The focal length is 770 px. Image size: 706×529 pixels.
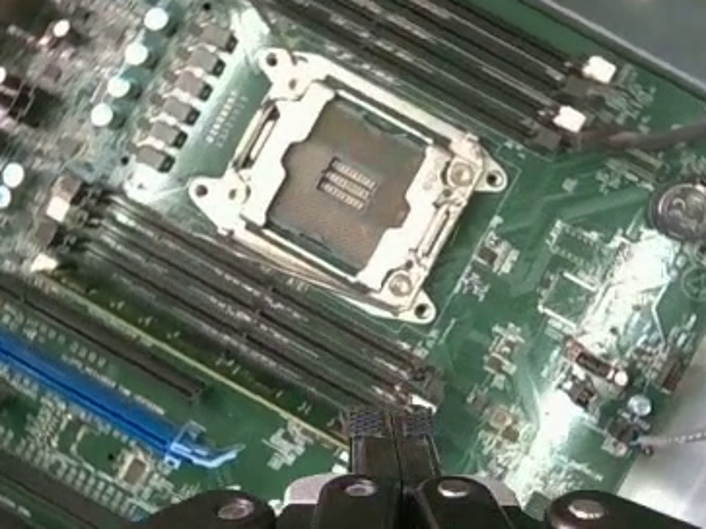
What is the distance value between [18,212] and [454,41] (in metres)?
0.180

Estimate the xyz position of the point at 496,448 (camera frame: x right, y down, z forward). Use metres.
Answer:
(0.054, 0.069, 0.294)

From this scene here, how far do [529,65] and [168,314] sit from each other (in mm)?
166

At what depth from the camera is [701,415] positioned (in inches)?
11.76

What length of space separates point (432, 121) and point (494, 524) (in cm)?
20.1

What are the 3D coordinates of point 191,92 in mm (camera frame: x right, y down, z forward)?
(-60, -65, 282)

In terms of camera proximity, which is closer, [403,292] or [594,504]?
[594,504]

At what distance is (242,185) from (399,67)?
0.242 feet

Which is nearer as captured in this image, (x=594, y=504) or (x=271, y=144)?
(x=594, y=504)

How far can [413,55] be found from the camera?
0.931ft

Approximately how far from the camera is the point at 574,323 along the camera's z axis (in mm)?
290

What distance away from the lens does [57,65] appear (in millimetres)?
290

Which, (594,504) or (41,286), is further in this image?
(41,286)

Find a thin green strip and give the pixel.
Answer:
[222,366]

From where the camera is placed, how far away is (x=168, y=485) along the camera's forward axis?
0.300 metres

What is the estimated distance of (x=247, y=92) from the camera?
0.942 feet

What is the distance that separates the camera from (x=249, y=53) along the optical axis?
0.286 meters

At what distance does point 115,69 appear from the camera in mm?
289
